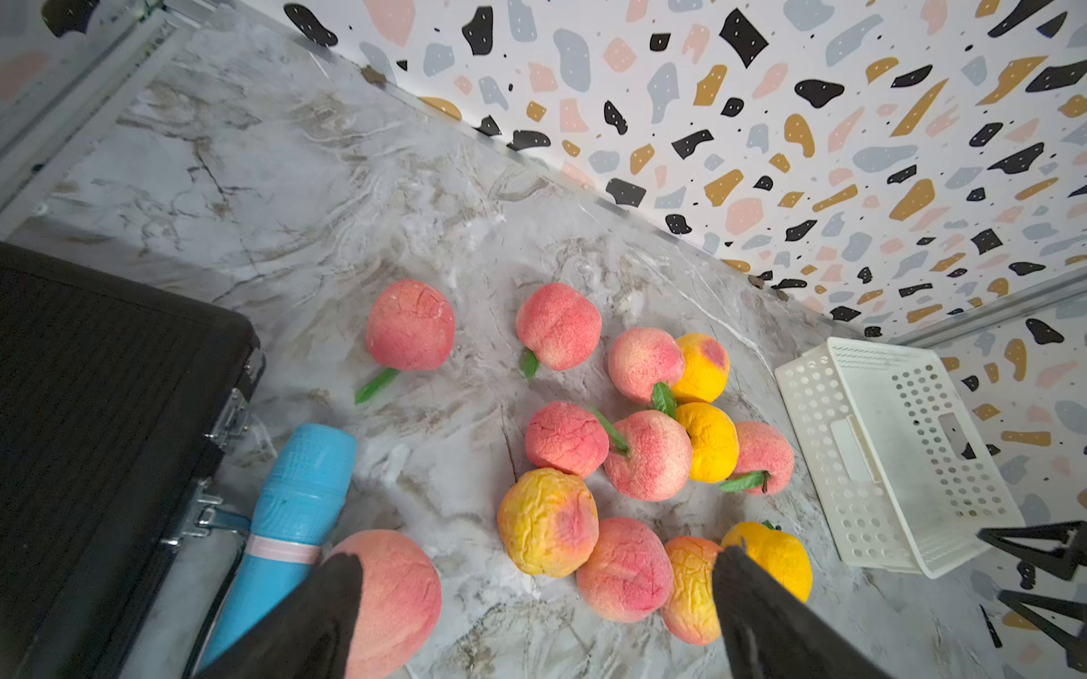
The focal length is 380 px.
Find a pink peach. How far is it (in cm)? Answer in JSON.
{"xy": [643, 357], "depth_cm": 34.7}
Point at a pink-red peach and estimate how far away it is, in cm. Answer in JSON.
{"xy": [413, 323], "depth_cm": 26.7}
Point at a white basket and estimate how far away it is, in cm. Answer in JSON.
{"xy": [866, 458], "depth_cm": 43.1}
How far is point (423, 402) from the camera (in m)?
0.305
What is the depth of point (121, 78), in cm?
29.5
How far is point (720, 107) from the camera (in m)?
0.431
